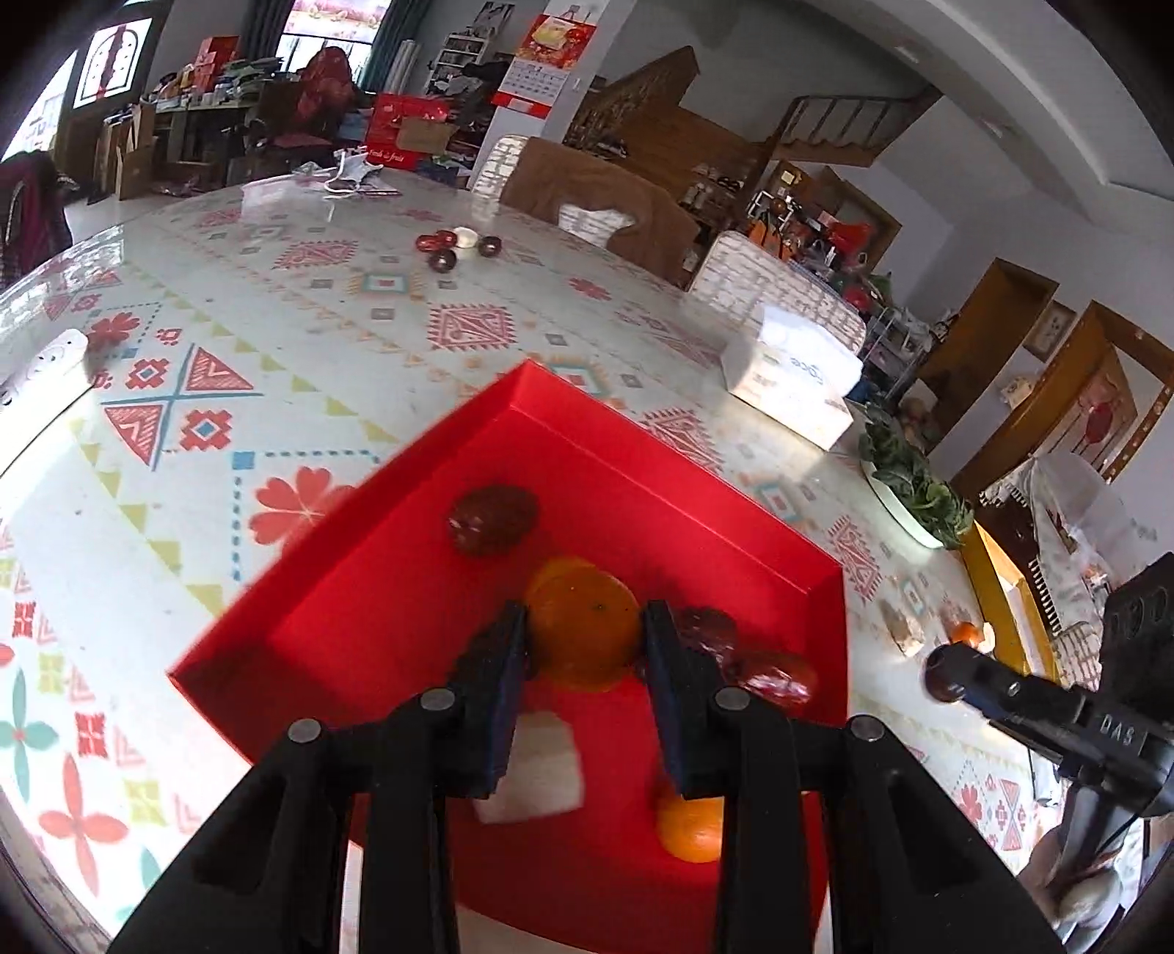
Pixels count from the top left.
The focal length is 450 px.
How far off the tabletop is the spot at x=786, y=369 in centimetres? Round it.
Its height is 6 centimeters.
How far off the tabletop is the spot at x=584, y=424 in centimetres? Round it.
It's 2 centimeters up.
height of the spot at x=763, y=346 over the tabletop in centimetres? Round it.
Its height is 6 centimeters.
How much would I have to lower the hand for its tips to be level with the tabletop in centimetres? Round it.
The tips are 6 centimeters up.
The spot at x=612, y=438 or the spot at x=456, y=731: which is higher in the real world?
It's the spot at x=456, y=731.
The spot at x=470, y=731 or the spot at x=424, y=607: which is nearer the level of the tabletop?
It's the spot at x=424, y=607.
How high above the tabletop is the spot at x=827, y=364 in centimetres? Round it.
Its height is 8 centimeters.
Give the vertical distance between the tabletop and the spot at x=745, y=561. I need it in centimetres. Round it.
Its height is 0 centimeters.
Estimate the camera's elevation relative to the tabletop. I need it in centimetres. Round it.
It's 16 centimeters up.
